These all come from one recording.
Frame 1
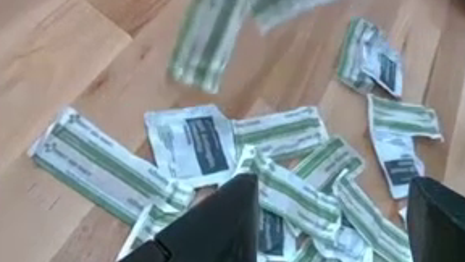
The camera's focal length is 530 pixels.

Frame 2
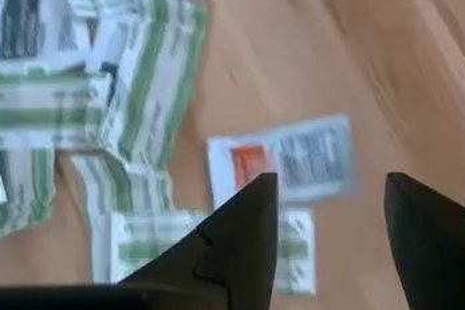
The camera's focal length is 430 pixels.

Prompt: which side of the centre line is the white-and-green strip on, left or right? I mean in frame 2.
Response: left

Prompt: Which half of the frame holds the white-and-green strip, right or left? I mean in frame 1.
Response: right

